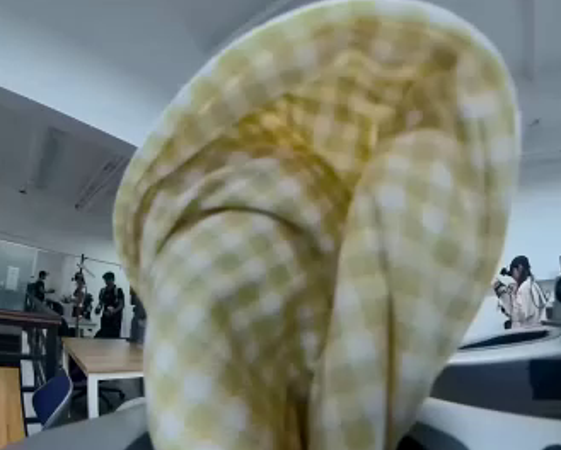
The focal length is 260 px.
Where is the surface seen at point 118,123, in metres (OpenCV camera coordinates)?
(-1.069, -0.699, 1.541)

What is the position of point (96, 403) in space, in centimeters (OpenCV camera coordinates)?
(-100.7, 91.1, 100.5)

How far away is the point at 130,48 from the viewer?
1682mm

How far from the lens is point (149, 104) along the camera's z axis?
1.76 m

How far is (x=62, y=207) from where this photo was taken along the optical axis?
16.163 feet

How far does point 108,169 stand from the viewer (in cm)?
413.6

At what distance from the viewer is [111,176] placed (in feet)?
14.10

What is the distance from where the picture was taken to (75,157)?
150.17 inches

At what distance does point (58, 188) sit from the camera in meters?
4.64

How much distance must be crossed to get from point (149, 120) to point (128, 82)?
0.33 metres

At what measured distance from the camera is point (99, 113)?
1.44 m

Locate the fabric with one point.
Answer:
[328,309]
